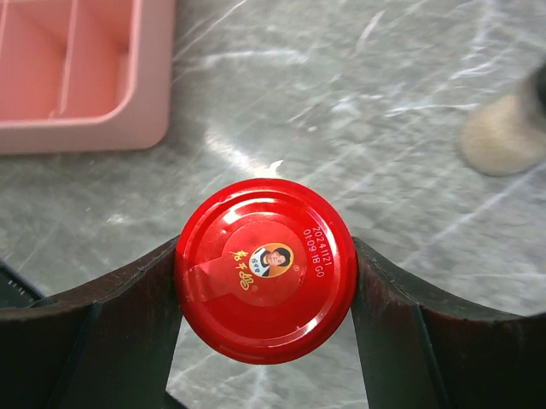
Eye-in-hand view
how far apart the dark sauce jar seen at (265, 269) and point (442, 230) They're about 216 mm apart.
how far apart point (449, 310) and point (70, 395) They're about 80 mm apart.
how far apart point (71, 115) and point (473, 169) They're about 330 mm apart.
